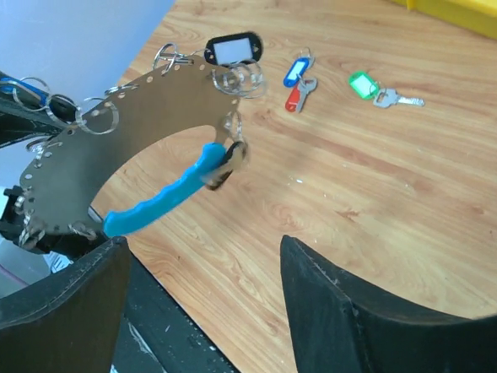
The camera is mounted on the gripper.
If the green-tagged key located at (361, 84) stays put, does the black tag located at (231, 49) need a nudge closer to the camera or farther from the camera to meet it?

farther

Is the gripper aligned with the black tag located at (231, 49) to within 1.1 cm? (Y/N)

N

Tell me whether the green-tagged key located at (361, 84) is left or right of the black tag located at (231, 49) in the image.

right

Name the horizontal side of the gripper, as seen in the picture, where the red-tagged key located at (294, 97) is.

right

Relative to the blue-tagged key located at (299, 69), is the gripper on the right or the left in this photo?

left

If the gripper picked up the black tag located at (231, 49), would it bring it closer to the camera or farther from the camera to place it at the blue-tagged key located at (299, 69)?

farther

